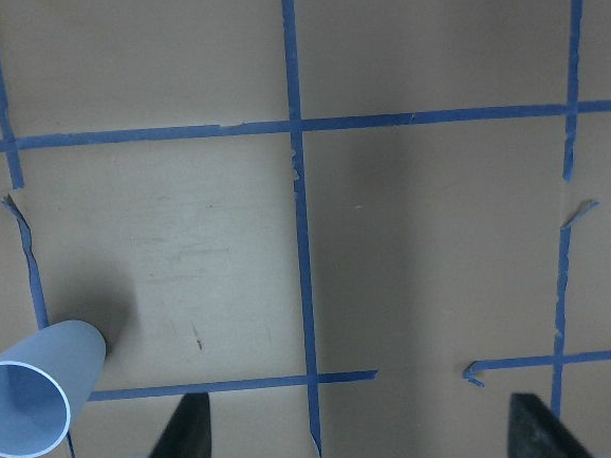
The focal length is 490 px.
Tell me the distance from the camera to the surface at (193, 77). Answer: 41.0 cm
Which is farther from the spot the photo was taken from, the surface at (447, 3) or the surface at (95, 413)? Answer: the surface at (95, 413)
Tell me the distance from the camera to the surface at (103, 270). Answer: 44.5 cm
